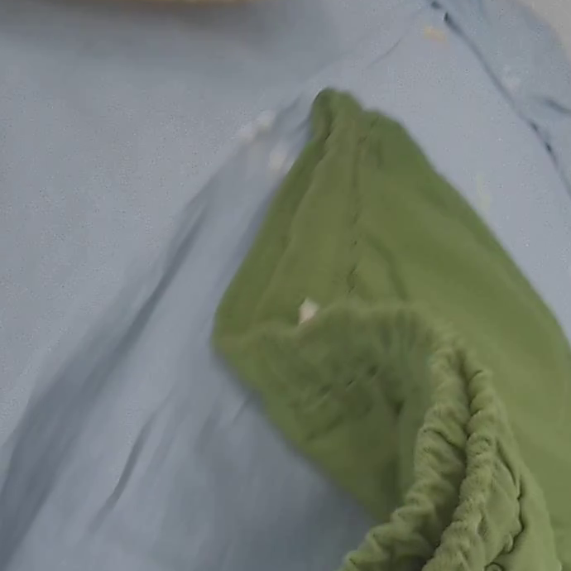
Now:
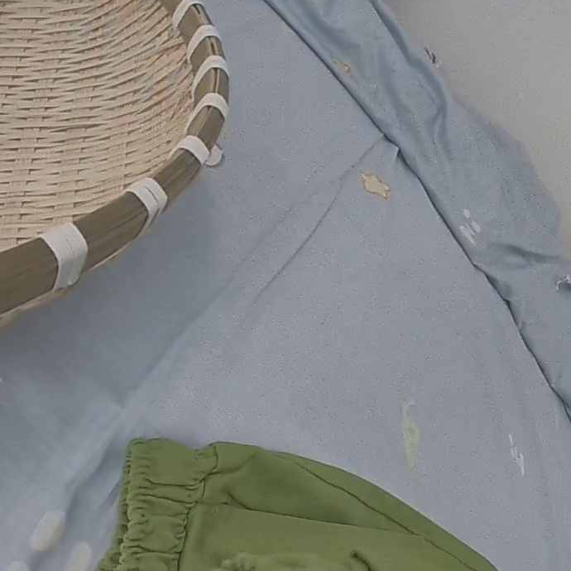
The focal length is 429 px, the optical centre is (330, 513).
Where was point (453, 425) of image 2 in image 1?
[516, 207]
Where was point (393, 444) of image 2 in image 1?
[474, 192]
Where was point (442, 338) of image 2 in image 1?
[499, 146]
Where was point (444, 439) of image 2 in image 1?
[511, 212]
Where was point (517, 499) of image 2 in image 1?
out of view
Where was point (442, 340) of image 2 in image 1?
[499, 147]
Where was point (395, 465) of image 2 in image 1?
[478, 206]
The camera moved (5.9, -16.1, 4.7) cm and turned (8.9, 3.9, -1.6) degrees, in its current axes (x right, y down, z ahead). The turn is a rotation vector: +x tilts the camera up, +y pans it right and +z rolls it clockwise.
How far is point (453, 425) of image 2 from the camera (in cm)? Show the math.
Match in image 1: (516, 207)
Lens distortion: too large to triangulate
Estimated depth ≈ 34.8 cm
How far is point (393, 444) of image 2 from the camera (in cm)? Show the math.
Match in image 1: (474, 192)
Lens distortion: too large to triangulate
Estimated depth ≈ 28.1 cm
